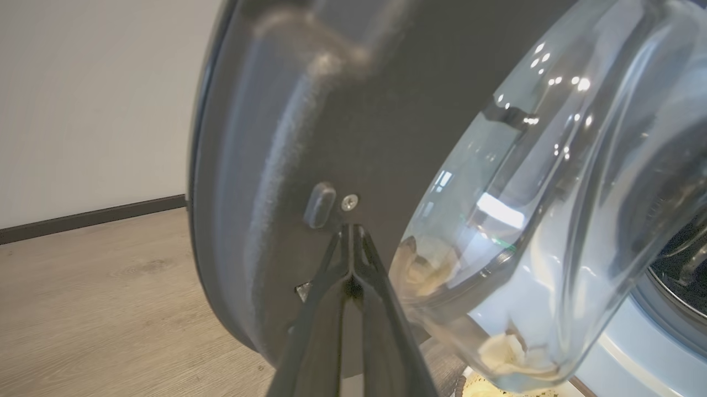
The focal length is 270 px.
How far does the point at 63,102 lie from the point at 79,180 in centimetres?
21.3

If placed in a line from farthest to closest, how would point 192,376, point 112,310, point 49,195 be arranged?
1. point 49,195
2. point 112,310
3. point 192,376

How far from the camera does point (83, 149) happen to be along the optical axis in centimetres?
60.6

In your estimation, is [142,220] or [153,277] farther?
[142,220]

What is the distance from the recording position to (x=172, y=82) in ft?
2.025

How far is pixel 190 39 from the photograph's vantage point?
0.583 meters

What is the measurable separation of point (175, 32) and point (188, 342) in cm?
64.5

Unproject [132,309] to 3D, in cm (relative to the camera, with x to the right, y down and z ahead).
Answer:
(-46.3, 24.5, 55.6)

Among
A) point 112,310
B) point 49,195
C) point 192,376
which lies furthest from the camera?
point 49,195

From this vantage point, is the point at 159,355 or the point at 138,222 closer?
the point at 159,355

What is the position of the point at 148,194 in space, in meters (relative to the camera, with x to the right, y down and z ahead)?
(-0.573, 0.002, 0.751)

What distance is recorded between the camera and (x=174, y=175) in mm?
762

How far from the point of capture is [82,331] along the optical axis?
1.650 ft

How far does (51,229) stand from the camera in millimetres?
646

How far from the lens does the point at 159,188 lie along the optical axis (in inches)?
29.90

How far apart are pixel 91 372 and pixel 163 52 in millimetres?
643

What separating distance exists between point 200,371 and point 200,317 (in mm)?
111

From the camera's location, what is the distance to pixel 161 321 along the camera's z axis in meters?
0.547

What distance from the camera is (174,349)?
0.509m

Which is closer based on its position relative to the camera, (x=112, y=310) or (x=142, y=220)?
(x=112, y=310)

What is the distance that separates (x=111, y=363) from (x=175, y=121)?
531 mm

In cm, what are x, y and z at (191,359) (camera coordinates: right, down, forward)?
(-30.2, 31.5, 50.0)

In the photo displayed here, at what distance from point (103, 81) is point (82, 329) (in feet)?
1.669
